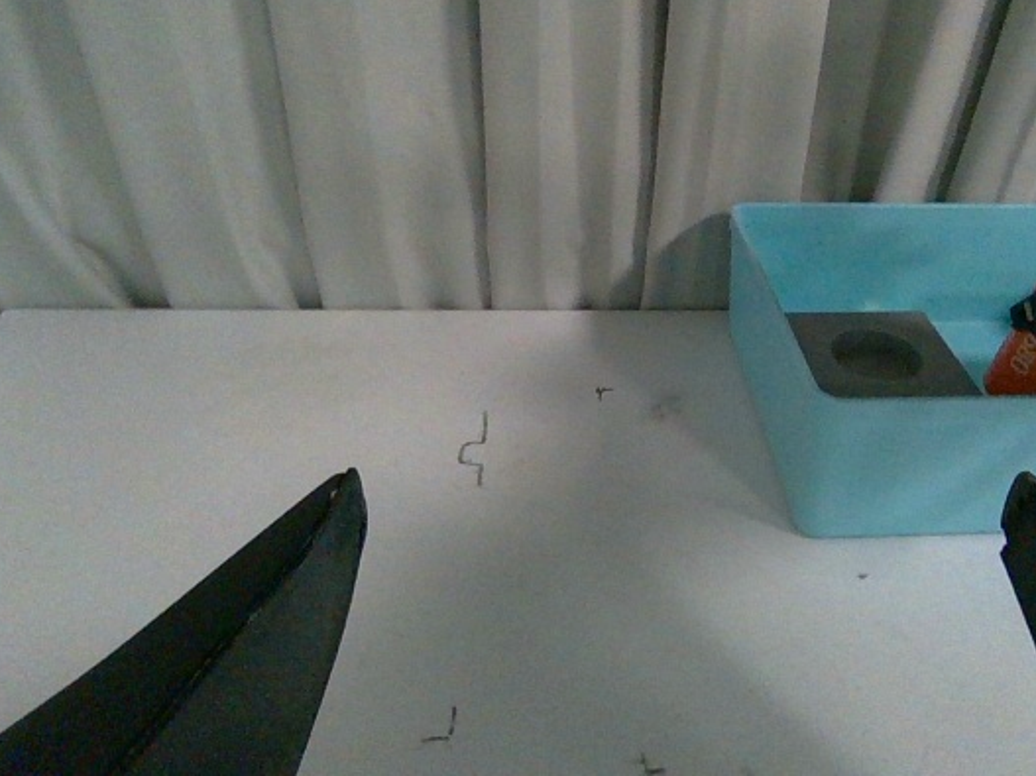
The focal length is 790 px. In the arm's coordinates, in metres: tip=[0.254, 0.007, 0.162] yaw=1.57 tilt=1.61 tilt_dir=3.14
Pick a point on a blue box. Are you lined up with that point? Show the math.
Blue box: pixel (913, 462)
Going straight down, the gripper lands: below the picture
Gap right in the picture ≈ 0.160 m
Gap up in the picture ≈ 0.237 m
Picture right, in the arm's axes = (cos(yaw), sin(yaw)) = (cos(1.57), sin(1.57)) = (0.001, 1.000)
Picture up, in the arm's axes = (-sin(yaw), cos(yaw)) = (-1.000, 0.001)
Move = gap right × picture right + gap up × picture up = 0.160 × (0.001, 1.000) + 0.237 × (-1.000, 0.001) = (-0.237, 0.160) m
Goal = tip + move = (0.254, 0.007) + (-0.237, 0.160) = (0.017, 0.167) m
Length of the move = √((-0.237)² + 0.160²) = 0.286 m
Lined up (within 0.02 m)? 0.286 ≥ 0.02, so no
